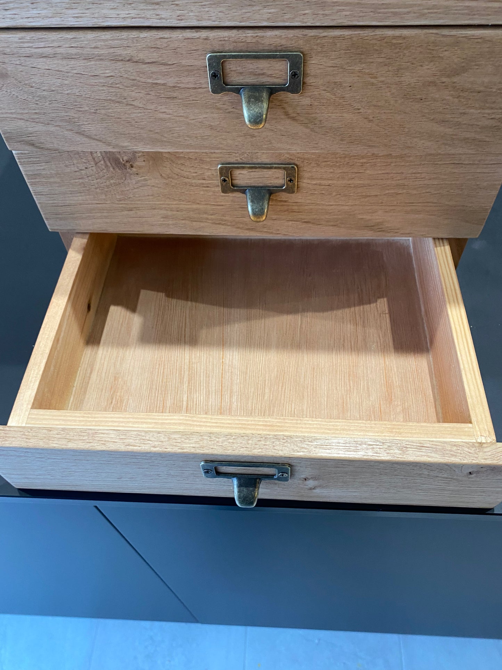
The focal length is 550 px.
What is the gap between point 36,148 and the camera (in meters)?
0.50

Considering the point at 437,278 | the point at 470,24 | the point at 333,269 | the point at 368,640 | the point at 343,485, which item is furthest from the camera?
the point at 368,640

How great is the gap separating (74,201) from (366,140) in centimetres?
29

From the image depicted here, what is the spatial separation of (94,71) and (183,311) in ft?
1.10

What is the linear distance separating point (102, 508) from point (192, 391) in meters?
0.16

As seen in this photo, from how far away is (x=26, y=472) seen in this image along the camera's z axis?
1.68 feet

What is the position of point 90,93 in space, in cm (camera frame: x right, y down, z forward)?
(-13, -20, 45)

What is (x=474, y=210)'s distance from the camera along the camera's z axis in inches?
20.9

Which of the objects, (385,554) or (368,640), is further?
(368,640)

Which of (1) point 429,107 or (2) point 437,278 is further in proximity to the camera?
(2) point 437,278

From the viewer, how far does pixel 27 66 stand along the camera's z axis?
17.1 inches

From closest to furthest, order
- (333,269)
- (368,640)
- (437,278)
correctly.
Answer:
1. (437,278)
2. (333,269)
3. (368,640)

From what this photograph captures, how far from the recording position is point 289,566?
70 cm

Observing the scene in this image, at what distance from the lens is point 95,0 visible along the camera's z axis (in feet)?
1.28

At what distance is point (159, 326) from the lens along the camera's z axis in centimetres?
70

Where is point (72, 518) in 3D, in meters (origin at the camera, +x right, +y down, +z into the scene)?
(-0.20, 0.21, 0.62)

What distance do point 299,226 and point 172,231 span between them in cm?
13

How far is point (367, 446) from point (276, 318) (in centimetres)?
29

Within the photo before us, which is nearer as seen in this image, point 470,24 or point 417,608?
point 470,24

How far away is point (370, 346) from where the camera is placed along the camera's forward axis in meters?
0.67

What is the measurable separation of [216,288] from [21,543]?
0.42 meters

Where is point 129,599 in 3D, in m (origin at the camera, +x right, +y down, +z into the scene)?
(-0.19, 0.42, 0.88)

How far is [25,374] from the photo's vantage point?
546mm
